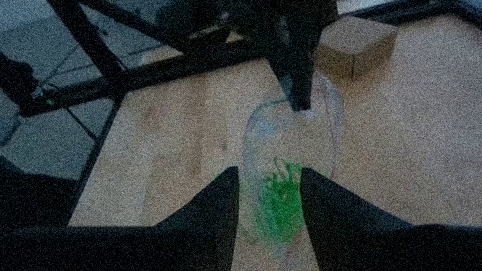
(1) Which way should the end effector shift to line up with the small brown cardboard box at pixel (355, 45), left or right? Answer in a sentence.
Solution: Relative to my fingers, the small brown cardboard box at pixel (355, 45) is on my right.
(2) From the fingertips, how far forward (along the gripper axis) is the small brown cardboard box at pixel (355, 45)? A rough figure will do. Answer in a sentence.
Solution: The remaining forward travel before the fingers are even with the small brown cardboard box at pixel (355, 45) is 0.33 m.
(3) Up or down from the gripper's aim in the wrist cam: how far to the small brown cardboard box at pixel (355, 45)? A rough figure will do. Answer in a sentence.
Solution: In the gripper frame, the vertical correction needed to align with the small brown cardboard box at pixel (355, 45) is 0.06 m up.
